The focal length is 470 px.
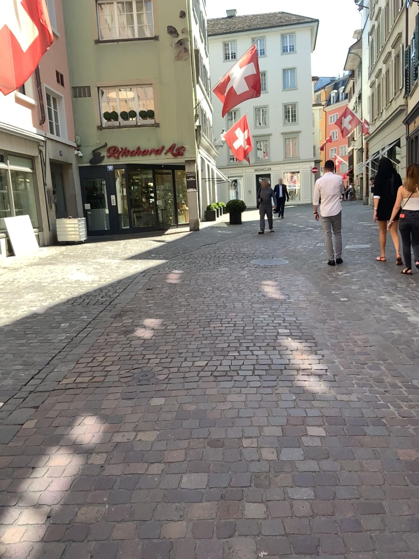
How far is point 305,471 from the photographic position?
2217 mm

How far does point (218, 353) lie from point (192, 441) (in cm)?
137

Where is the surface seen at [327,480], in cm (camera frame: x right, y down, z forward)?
(54, 93, 215)

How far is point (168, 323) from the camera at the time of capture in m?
4.87

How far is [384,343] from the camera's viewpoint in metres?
4.02

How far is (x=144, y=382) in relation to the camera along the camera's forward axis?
3.39 m

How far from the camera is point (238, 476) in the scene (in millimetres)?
2207

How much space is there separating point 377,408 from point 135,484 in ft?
4.97

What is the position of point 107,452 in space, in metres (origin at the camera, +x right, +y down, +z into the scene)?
(-0.55, 0.93, 2.49)

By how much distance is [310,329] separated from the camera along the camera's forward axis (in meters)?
4.43

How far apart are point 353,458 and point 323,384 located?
2.97 feet

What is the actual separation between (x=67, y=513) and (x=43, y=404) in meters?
1.26

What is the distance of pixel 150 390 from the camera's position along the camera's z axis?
127 inches

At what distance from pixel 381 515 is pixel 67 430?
1.76 m

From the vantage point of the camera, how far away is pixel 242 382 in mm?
3287

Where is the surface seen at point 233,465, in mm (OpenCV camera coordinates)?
(114, 919, 2295)

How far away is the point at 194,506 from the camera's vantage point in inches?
78.9
